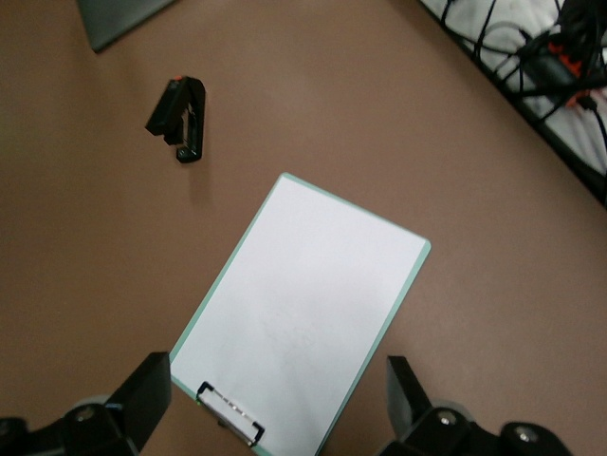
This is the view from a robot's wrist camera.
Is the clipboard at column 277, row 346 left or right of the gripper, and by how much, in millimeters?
Should be 21 mm to the left.
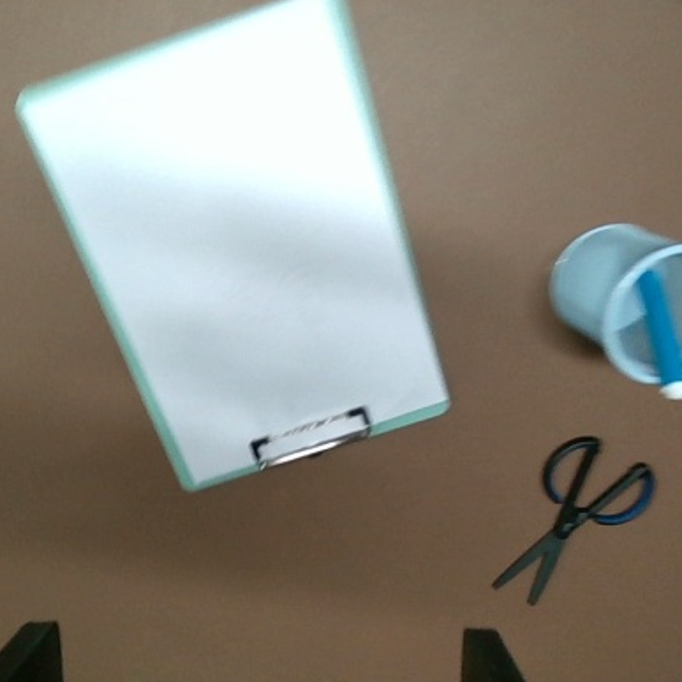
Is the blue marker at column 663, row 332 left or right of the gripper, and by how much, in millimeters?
Should be 237 mm to the right.
